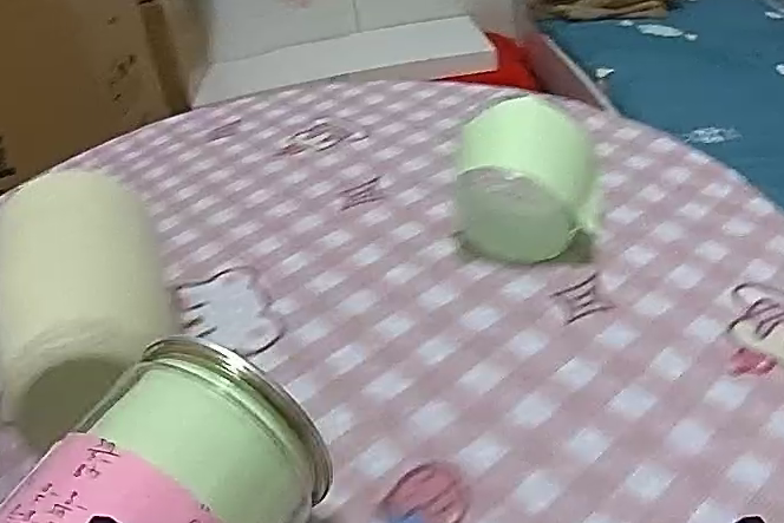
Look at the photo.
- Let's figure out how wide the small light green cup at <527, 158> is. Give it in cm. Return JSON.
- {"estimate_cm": 5.9}
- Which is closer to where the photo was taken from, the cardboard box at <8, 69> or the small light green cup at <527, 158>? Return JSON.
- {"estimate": "small light green cup"}
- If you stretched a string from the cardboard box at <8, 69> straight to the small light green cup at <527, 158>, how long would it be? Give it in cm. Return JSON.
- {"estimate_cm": 95.1}
